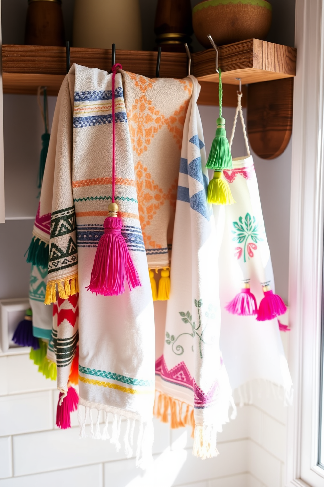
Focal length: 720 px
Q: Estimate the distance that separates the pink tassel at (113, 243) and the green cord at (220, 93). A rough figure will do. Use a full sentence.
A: The distance of the pink tassel at (113, 243) from the green cord at (220, 93) is about 0.26 meters.
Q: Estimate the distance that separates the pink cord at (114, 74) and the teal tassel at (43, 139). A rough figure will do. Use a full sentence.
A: The distance of the pink cord at (114, 74) from the teal tassel at (43, 139) is about 0.19 meters.
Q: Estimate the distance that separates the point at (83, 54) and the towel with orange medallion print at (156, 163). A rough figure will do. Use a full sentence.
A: The distance of the point at (83, 54) from the towel with orange medallion print at (156, 163) is about 0.18 meters.
